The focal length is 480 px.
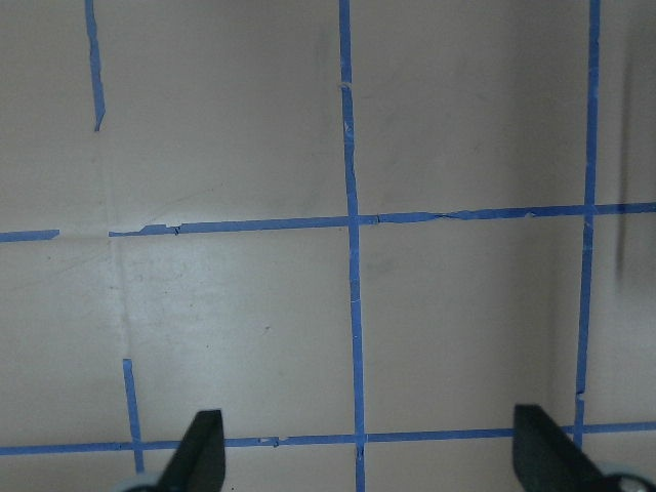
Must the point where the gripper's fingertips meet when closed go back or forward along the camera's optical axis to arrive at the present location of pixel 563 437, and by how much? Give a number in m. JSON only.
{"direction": "back", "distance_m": 0.037}

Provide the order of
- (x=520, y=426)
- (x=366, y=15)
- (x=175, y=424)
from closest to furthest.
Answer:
(x=520, y=426) → (x=366, y=15) → (x=175, y=424)

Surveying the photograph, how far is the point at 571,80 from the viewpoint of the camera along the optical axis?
0.461m

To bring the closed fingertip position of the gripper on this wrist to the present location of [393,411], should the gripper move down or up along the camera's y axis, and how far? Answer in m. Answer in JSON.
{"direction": "down", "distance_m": 0.122}

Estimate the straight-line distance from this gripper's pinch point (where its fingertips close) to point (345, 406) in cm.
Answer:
37.6

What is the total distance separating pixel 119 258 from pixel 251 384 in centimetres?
19.2

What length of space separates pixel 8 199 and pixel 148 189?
5.69 inches

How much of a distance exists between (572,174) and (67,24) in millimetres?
515

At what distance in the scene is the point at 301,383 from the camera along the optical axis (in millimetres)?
514

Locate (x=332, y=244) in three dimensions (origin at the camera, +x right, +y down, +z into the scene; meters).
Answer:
(0.003, -0.002, 0.489)

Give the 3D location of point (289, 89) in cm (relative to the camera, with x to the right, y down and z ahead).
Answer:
(-3.9, -15.2, 46.4)

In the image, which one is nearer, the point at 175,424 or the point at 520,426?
the point at 520,426

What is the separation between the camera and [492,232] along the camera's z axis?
19.11 inches

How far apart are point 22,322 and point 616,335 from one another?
630 millimetres

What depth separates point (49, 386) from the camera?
51.6 centimetres

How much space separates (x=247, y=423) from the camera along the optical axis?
1.711ft

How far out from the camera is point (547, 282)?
0.493 meters

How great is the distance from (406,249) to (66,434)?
0.424 meters

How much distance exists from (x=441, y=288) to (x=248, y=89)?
27.8 cm

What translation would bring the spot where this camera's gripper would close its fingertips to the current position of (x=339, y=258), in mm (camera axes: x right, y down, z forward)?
(-2, -44, 331)

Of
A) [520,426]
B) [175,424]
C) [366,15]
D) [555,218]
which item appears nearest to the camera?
[520,426]

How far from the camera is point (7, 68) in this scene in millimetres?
463

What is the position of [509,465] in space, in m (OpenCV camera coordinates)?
(0.199, 0.244, 0.527)

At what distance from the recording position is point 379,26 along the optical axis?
45.4 cm

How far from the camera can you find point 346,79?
0.462 metres

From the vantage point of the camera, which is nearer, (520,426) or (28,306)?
(520,426)
